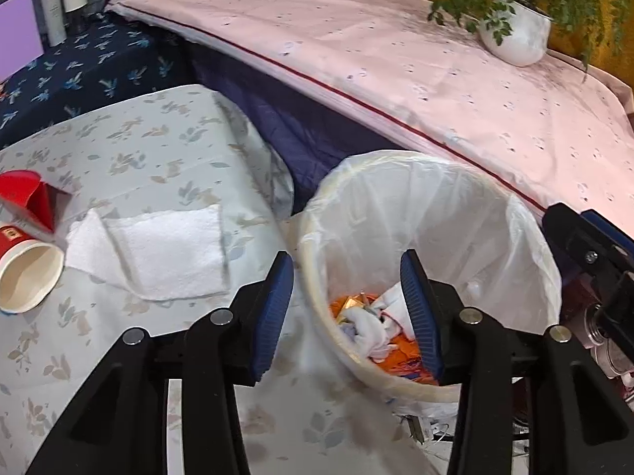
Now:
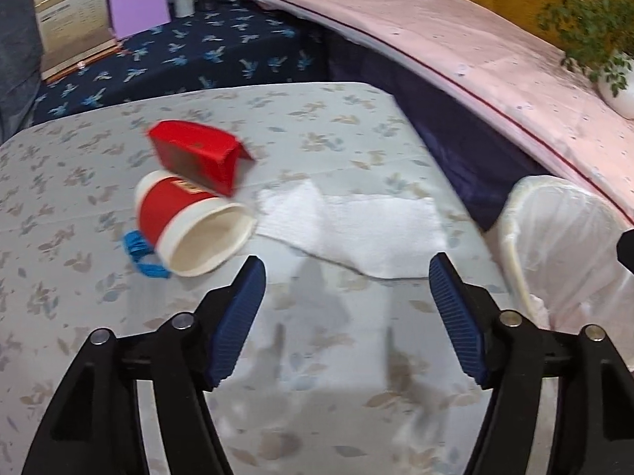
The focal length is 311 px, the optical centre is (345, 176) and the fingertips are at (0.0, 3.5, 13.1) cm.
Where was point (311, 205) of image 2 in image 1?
[94, 234]
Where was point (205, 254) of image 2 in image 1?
[33, 290]
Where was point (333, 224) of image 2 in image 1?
[122, 248]
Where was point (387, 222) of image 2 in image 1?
[169, 239]
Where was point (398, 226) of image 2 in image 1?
[179, 242]
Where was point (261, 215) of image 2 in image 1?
[68, 248]
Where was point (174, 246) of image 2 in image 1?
out of view
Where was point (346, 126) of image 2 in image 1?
[155, 138]
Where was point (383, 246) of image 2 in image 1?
[163, 265]
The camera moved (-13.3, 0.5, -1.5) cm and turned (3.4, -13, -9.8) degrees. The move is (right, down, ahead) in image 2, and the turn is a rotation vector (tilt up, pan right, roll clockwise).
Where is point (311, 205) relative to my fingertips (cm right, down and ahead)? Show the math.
Same point in image 1: (94, 234)
Lens distortion: too large to triangulate
Estimated depth: about 23.9 cm
Right of the camera = (x - centre x) * depth / focal length = (311 - 345) * 23.9 / 311 = -2.6 cm
Down from the camera = (y - centre y) * depth / focal length = (205 - 176) * 23.9 / 311 = 2.2 cm
Offset = (right, down, depth) - fingertips = (-2.6, 2.2, 23.9) - (0.0, 3.5, 13.1) = (-2.6, -1.3, 10.8) cm
Would the fingertips close on that exact spot? no
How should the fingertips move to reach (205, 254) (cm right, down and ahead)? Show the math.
Same point in image 1: (33, 290)
Lens distortion: too large to triangulate
Estimated depth: about 20.9 cm
Right of the camera: about -10.4 cm
Down from the camera: about 5.8 cm
Offset = (right, down, depth) - fingertips = (-10.4, 5.8, 20.9) - (0.0, 3.5, 13.1) = (-10.4, 2.3, 7.8) cm
Would the fingertips close on that exact spot? no
